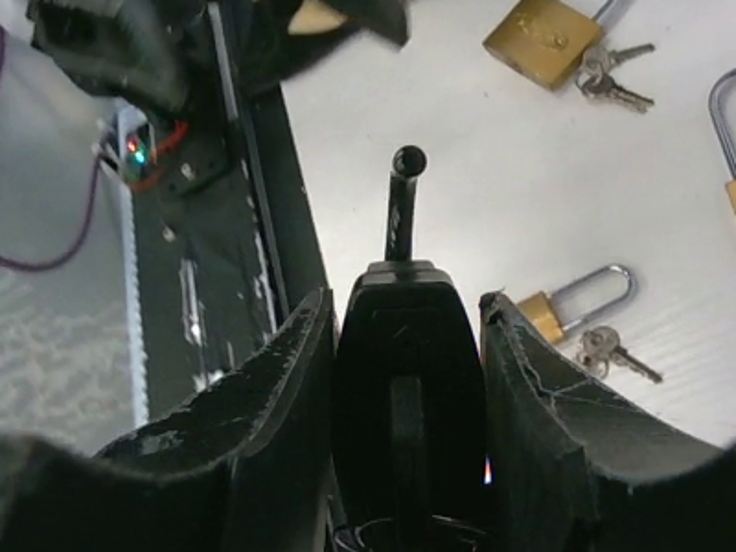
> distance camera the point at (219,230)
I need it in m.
Its depth is about 0.552 meters.
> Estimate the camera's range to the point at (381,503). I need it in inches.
About 5.4 inches.
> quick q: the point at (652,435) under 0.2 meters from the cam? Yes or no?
Yes.
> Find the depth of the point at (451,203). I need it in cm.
Estimated at 46.0 centimeters.
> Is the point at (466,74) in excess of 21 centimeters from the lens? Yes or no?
Yes.
